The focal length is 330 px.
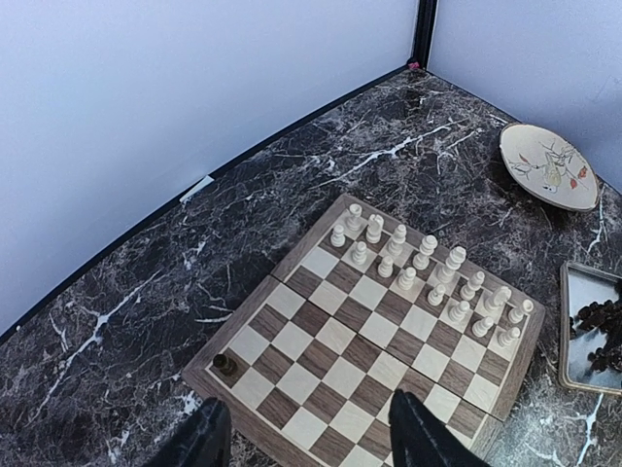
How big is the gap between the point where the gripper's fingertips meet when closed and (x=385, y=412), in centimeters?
21.7

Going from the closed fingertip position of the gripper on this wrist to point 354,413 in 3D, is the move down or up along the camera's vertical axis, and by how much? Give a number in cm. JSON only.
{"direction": "down", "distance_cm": 10.7}

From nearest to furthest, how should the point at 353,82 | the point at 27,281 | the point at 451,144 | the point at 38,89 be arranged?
the point at 38,89 → the point at 27,281 → the point at 451,144 → the point at 353,82

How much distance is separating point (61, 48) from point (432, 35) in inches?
28.59

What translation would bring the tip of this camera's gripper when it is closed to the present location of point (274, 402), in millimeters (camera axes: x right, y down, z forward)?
(-28, 100, 188)

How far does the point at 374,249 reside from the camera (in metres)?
0.366

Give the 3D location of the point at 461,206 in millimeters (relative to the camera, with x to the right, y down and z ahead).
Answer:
(218, -38, 423)

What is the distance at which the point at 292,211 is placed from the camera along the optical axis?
0.435 m

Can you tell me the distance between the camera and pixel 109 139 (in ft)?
1.165

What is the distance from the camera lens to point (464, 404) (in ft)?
0.855

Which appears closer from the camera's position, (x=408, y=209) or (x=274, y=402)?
(x=274, y=402)

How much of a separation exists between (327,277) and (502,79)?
1.939 feet

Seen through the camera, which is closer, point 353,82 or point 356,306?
point 356,306

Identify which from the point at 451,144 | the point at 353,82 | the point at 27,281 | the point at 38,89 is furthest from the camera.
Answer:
the point at 353,82

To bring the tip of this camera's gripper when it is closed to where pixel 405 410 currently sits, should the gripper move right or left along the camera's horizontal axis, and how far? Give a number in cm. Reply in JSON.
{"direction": "right", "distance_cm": 2.5}

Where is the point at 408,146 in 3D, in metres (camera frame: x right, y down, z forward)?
(0.166, -0.138, 0.495)

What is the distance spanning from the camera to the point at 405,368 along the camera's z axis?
28.8cm

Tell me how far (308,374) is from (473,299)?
190mm

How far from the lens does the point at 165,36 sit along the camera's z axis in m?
0.324

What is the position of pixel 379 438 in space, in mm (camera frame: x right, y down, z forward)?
(68, 180, 253)

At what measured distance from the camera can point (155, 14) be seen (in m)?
0.297

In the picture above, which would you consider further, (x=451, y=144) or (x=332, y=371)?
(x=451, y=144)

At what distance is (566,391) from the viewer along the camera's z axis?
10.51 inches

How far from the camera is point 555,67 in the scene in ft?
1.500

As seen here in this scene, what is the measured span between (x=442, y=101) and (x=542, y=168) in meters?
0.229

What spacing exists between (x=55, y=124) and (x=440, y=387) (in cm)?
48.9

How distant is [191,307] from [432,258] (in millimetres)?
280
